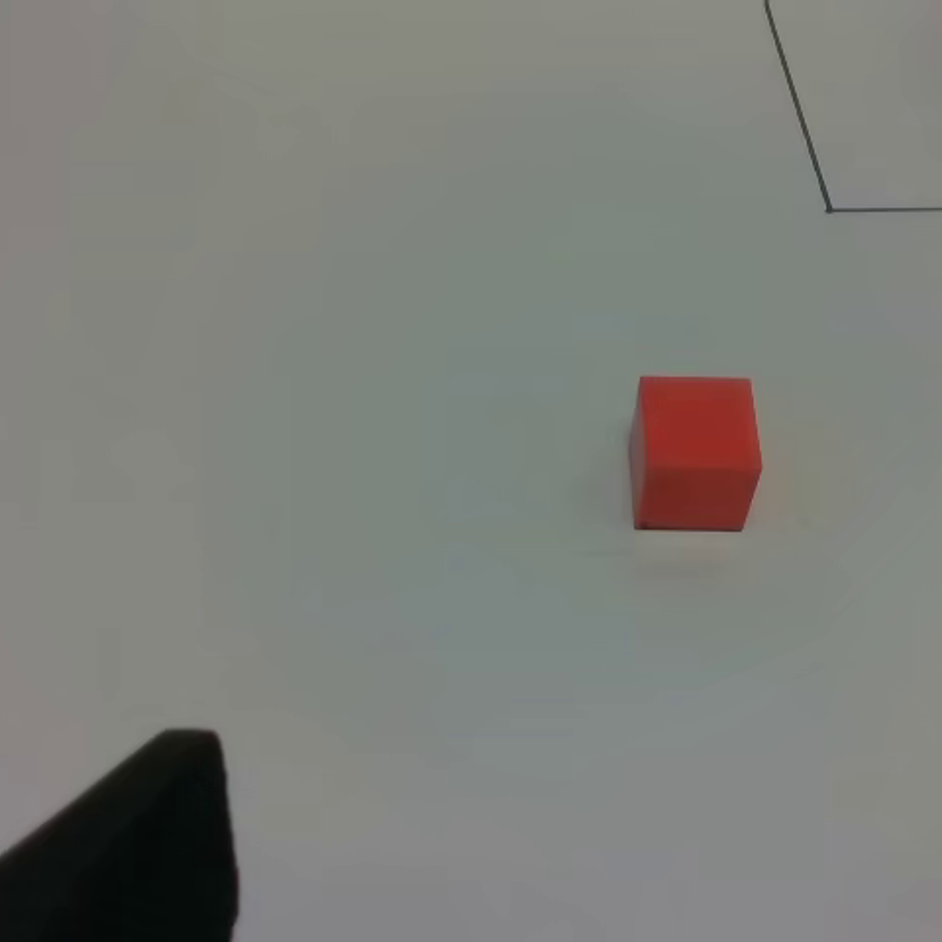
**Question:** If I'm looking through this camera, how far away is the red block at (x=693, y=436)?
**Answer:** 37.7 cm.

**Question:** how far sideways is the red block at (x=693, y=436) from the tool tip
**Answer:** Right 3.3 cm.

